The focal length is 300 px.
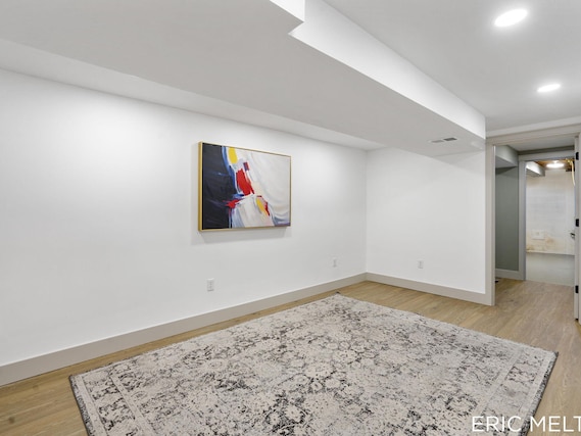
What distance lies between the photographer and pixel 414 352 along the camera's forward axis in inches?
107

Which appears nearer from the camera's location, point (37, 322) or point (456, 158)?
point (37, 322)

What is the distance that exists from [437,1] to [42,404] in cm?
353

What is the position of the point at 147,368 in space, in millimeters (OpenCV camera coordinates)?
(-1175, 1238, 2545)

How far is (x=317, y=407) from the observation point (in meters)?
2.00

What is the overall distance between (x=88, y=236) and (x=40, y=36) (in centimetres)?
176

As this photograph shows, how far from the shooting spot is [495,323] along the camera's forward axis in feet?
11.4

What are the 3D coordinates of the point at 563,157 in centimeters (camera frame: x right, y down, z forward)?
(474, -104, 507)

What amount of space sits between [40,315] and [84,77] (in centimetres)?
198

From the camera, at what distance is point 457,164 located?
443 centimetres

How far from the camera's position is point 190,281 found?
11.2 ft

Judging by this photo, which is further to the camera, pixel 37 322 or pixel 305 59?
pixel 37 322

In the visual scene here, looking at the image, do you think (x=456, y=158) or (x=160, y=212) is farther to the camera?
(x=456, y=158)

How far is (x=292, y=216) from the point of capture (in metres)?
4.43

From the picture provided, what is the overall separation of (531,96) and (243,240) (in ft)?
11.4

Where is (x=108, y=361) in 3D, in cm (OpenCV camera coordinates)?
(-157, 125, 269)

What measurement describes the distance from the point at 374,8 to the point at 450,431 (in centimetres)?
248

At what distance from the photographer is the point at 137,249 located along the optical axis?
10.0 ft

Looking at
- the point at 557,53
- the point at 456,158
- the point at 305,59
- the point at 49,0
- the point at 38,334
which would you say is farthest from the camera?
the point at 456,158

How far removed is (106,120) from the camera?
2.87 meters

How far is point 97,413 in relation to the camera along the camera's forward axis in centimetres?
201

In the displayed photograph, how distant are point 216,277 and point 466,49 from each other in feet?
10.6

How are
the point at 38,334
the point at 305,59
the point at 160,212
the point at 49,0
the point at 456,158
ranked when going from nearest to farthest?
the point at 49,0
the point at 305,59
the point at 38,334
the point at 160,212
the point at 456,158
